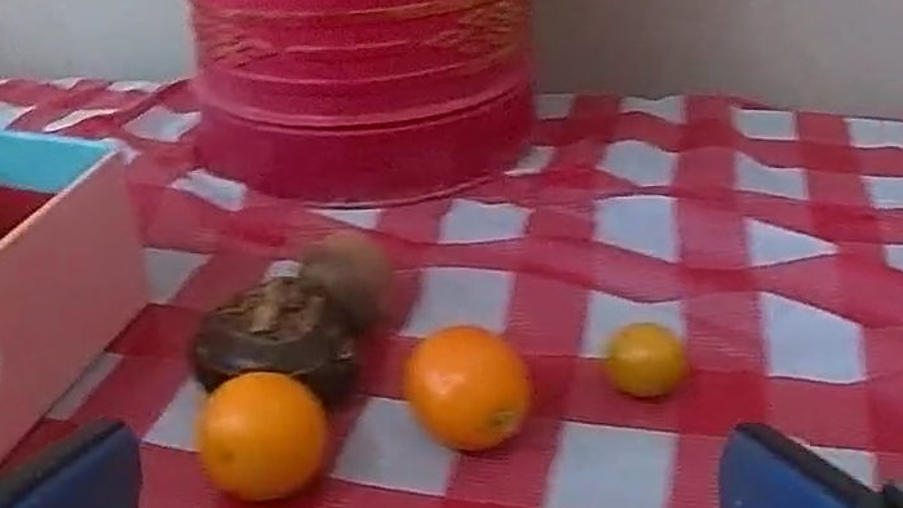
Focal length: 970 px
A gripper closing on the orange at (461, 379) needs an opening of about 3.0 cm.
Measured point to point, the dark fruit at (282, 327) and the orange at (461, 379) are 5.3 cm apart.
